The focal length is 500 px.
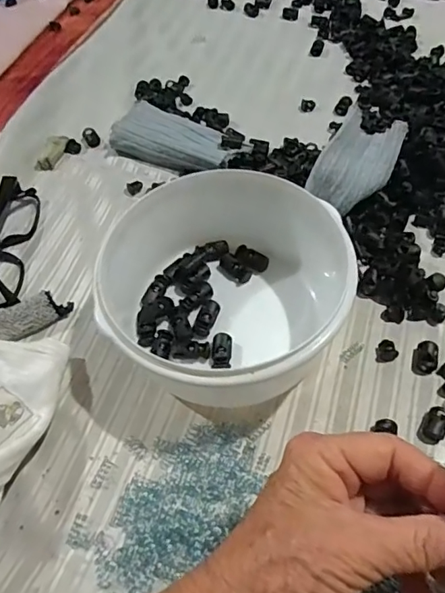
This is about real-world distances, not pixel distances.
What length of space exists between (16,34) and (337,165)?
51.6 centimetres

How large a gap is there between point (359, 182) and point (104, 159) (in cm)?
24.7

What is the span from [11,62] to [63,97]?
0.129 m

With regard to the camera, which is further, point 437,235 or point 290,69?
point 290,69

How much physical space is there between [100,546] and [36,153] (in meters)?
0.363

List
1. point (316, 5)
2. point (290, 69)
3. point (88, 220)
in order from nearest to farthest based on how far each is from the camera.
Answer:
1. point (88, 220)
2. point (290, 69)
3. point (316, 5)

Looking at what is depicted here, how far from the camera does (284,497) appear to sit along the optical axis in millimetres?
222

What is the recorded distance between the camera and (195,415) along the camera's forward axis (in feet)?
1.101

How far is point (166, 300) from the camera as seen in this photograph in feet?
1.234

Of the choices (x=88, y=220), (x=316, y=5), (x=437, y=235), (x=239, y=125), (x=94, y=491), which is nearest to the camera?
(x=94, y=491)

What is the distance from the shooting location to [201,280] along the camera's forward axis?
0.389m

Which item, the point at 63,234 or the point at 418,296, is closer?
the point at 418,296

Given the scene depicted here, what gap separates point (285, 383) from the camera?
344 mm

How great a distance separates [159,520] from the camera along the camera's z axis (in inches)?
11.80

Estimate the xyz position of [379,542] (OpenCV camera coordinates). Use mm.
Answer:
(64, 100, 206)

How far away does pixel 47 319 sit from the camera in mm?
378

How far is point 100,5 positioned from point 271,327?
567mm

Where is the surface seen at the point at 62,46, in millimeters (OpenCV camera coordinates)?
(-207, -324, 641)

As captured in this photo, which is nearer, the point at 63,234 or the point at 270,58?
the point at 63,234

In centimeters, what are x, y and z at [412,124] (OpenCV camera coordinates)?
(17.0, -15.4, 44.0)

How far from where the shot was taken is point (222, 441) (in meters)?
0.323

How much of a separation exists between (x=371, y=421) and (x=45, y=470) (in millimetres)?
212

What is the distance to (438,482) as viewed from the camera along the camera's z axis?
221 millimetres
